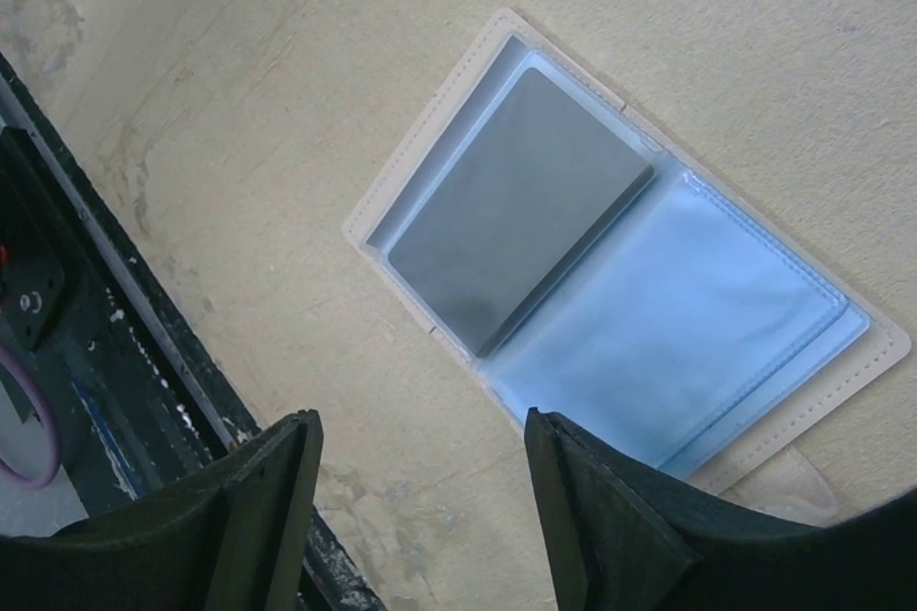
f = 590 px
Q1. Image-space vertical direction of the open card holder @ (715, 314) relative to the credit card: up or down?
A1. down

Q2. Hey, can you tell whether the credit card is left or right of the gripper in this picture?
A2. right

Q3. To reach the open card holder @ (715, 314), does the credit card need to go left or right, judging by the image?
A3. right

